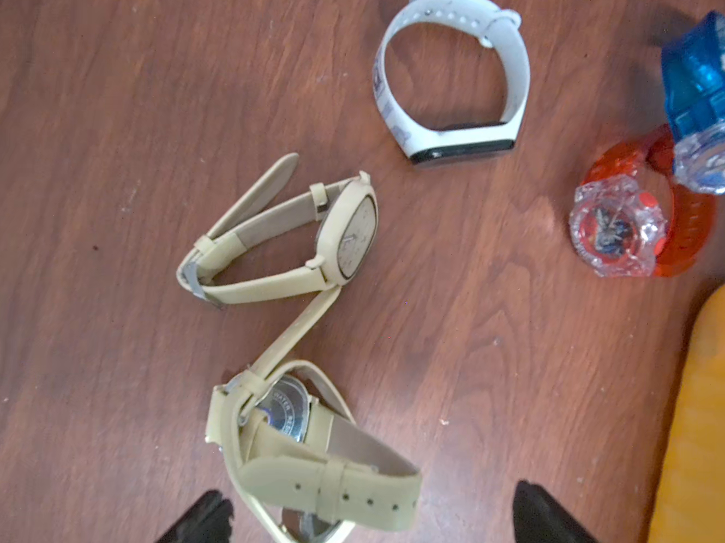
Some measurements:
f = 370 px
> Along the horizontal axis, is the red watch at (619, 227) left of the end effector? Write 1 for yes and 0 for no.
0
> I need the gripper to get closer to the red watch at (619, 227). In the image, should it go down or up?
up
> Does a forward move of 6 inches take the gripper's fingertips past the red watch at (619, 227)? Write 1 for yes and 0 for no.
1
